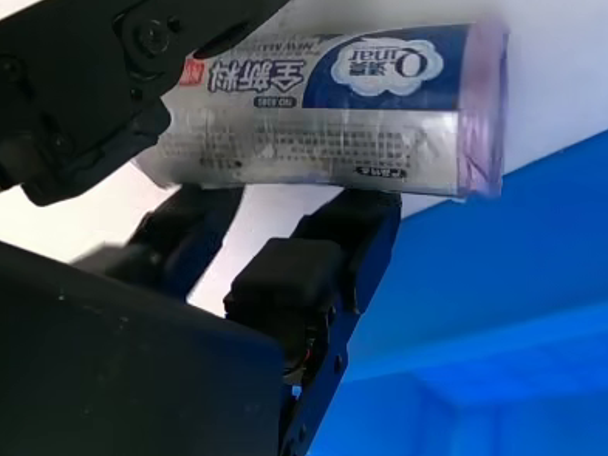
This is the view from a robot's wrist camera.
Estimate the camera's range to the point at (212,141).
14.5 centimetres from the camera.
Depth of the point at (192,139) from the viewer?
14.5 centimetres from the camera.
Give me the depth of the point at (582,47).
The depth is 16.0 centimetres.
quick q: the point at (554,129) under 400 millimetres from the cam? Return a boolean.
true
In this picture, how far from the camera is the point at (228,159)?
Its depth is about 14.6 centimetres.
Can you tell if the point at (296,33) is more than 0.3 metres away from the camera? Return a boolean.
false
